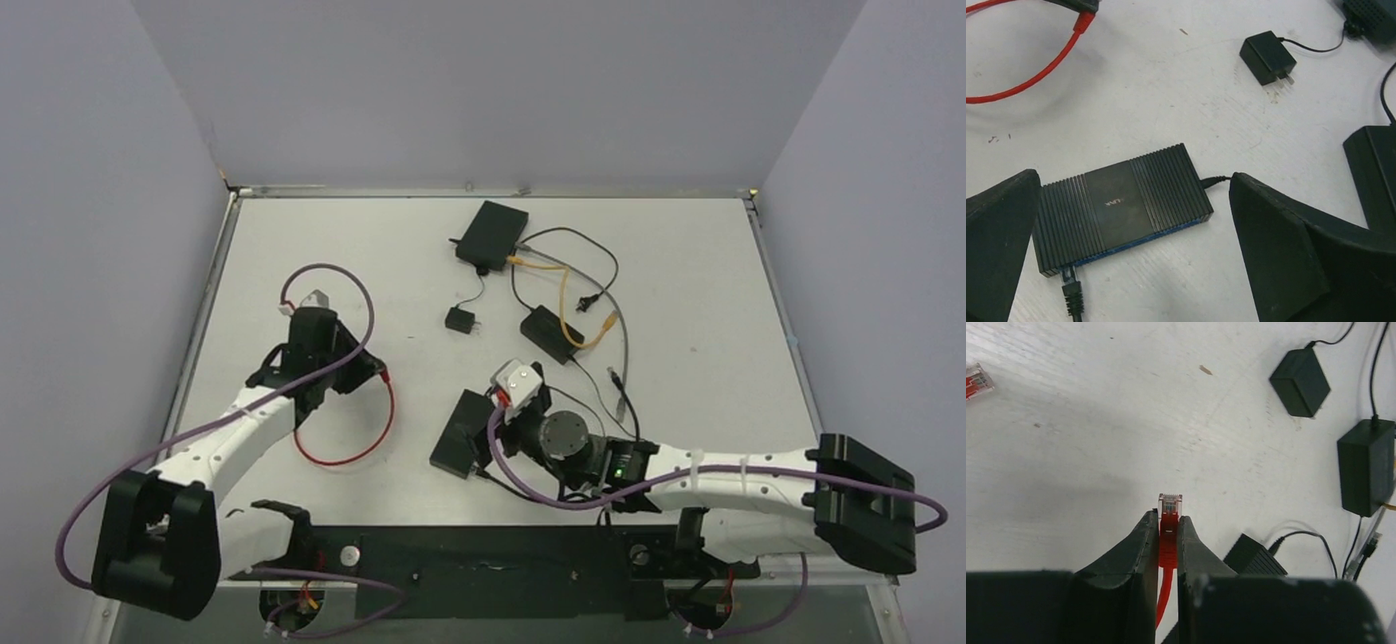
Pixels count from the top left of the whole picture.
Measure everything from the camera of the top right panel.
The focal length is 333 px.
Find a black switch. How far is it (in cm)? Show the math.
Location: (1121, 211)
Edges: (1103, 167), (1131, 246)
Apparent size = √((1131 - 1103)² + (246 - 167)²) = 84 px
Real size ≈ 6.7 cm
Distance = focal length × real size / apparent size = 333 × 6.7 / 84 = 26.6 cm
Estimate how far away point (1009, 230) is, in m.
0.113
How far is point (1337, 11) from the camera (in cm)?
40.8
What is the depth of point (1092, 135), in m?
0.318
